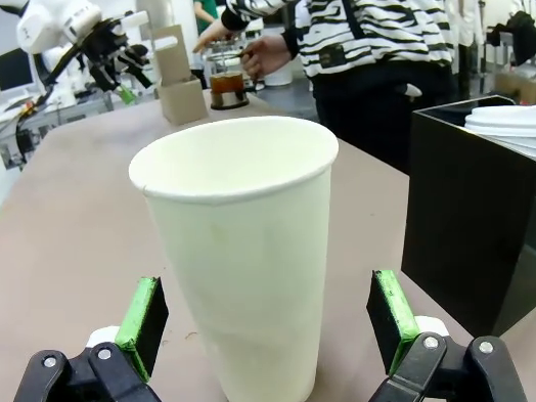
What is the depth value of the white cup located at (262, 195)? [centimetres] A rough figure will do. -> roughly 12 centimetres
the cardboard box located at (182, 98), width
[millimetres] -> roughly 99 millimetres
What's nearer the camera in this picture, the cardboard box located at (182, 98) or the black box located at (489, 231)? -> the black box
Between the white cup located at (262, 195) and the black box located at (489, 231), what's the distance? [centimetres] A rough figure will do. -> roughly 16 centimetres
